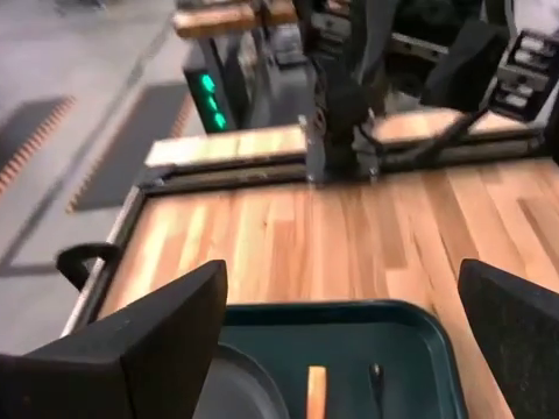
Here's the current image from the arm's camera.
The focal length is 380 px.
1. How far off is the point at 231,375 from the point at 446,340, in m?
It comes to 0.254 m.
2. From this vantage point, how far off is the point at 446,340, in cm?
Its depth is about 40.5 cm.
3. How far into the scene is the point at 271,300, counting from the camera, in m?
Around 0.513 m.
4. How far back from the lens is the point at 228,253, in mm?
Estimated at 590 mm.
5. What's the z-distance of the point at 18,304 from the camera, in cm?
171.3 cm, roughly.
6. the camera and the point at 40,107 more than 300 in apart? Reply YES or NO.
NO
